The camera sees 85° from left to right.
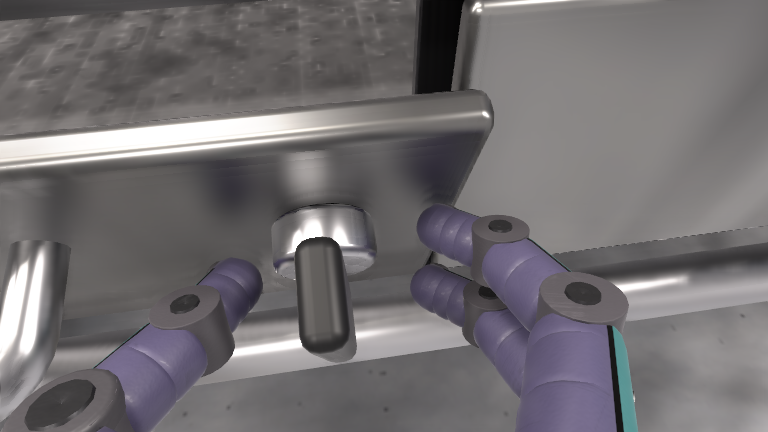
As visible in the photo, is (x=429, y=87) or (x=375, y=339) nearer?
(x=429, y=87)

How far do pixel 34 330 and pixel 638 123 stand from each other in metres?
0.146

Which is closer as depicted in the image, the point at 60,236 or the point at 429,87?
the point at 60,236

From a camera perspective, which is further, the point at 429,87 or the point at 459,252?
the point at 429,87

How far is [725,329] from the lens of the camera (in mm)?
969

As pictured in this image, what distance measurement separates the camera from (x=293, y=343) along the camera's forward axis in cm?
16.9

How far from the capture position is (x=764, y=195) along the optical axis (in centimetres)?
15.2

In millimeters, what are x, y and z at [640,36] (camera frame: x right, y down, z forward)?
(57, -40, 92)

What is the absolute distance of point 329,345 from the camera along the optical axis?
0.207ft

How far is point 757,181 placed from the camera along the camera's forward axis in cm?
14.4

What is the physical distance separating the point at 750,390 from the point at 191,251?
3.916ft

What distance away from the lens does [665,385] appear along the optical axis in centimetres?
89.3

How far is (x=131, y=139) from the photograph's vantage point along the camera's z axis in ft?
0.207

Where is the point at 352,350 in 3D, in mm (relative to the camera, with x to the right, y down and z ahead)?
(-6, 27, 84)

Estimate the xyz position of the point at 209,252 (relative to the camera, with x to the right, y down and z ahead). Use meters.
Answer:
(-0.043, 0.009, 0.104)

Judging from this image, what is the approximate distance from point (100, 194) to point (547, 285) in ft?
0.239

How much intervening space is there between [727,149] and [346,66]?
0.157m

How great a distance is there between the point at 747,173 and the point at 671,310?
7.3 cm

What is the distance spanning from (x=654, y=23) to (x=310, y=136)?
8.0cm

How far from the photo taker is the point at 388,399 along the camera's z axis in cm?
88.2

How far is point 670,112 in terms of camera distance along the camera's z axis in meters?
0.112

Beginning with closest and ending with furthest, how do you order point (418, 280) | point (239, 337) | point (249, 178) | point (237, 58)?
point (249, 178) < point (418, 280) < point (239, 337) < point (237, 58)

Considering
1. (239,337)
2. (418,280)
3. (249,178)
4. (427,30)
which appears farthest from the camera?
(239,337)
